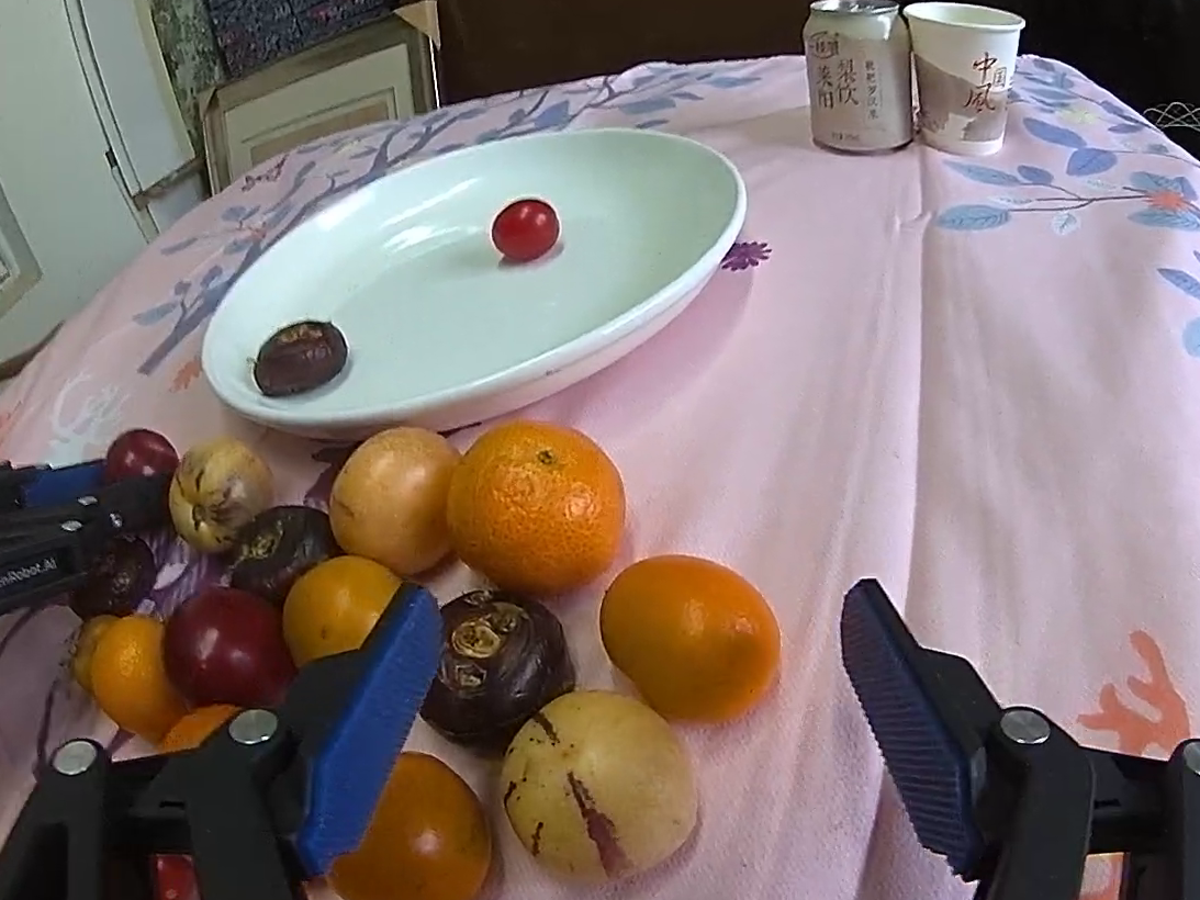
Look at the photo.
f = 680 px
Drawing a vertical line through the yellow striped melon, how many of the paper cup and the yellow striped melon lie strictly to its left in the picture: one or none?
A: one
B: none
B: none
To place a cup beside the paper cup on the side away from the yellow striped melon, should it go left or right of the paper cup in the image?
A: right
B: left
A: right
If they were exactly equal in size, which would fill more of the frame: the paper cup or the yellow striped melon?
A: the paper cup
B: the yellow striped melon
B: the yellow striped melon
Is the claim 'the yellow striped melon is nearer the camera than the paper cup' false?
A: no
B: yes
A: no
